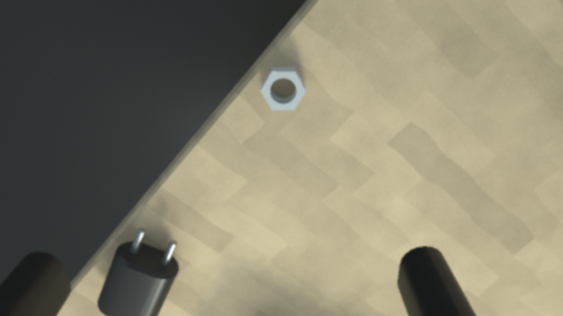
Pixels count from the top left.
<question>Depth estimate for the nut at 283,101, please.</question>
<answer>That's 214 mm.</answer>
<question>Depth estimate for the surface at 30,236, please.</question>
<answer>That's 1121 mm.</answer>
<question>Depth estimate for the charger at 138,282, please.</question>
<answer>That's 240 mm.</answer>
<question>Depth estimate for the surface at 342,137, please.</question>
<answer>That's 229 mm.</answer>
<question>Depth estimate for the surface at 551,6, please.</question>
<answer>That's 201 mm.</answer>
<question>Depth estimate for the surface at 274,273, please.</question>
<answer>That's 267 mm.</answer>
